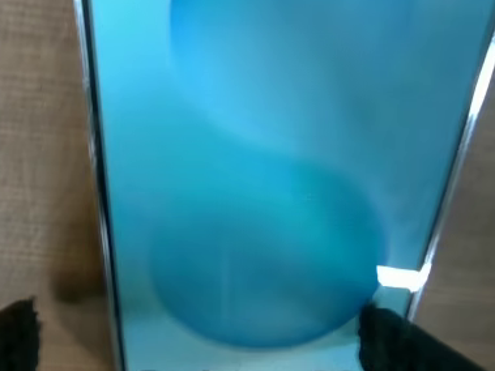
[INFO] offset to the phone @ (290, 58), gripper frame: right by 1 centimetre, up by 6 centimetres and forward by 0 centimetres
